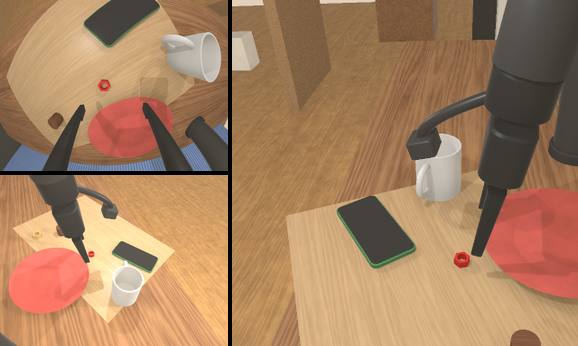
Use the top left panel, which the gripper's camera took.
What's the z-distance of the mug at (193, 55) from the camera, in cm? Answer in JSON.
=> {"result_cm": 8.3}
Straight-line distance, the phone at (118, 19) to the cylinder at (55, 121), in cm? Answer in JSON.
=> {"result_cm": 24.1}
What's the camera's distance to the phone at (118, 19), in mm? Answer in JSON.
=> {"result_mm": 127}
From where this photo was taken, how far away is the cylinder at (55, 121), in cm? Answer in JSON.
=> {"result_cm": 16.4}
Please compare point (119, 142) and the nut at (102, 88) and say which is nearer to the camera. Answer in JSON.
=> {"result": "nut at (102, 88)"}
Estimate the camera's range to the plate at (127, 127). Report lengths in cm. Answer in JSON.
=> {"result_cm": 19.5}
